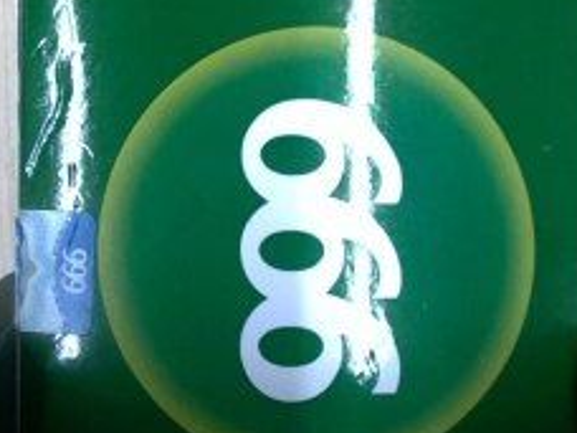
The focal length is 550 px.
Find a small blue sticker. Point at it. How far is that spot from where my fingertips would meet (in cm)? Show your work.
Where the fingertips would meet: pixel (287, 290), depth ≈ 11.2 cm
Small blue sticker: pixel (54, 269), depth ≈ 7.4 cm
Ahead = object depth - fingertip depth = 7.4 - 11.2 = -3.8 cm
Right of the fingertips ≈ -3.4 cm
Down from the fingertips ≈ -0.5 cm
Distance = √(ahead² + right² + down²) = √((-3.8)² + (-3.4)² + (-0.5)²) = 5.1 cm
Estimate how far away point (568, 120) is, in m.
0.07
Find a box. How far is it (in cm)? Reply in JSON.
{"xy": [310, 244], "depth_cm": 7.3}
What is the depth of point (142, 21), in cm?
7.2
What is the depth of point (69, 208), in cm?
7.3
